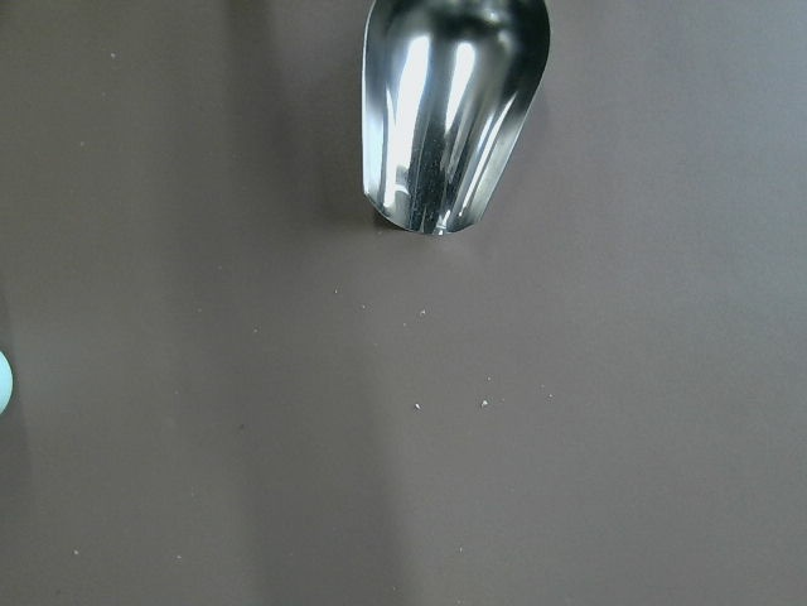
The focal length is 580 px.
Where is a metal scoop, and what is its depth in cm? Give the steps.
Pixel: (452, 66)
Opposite edges: (363, 117), (525, 117)
Size in pixels = 525 - 363 = 162 px
Physical size ≈ 8.5 cm
Distance from the camera = focal length · physical size / size in pixels = 580 · 8.5 / 162 = 30.4 cm
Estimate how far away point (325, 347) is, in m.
0.35
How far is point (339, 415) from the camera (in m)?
0.35
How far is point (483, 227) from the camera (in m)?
0.34
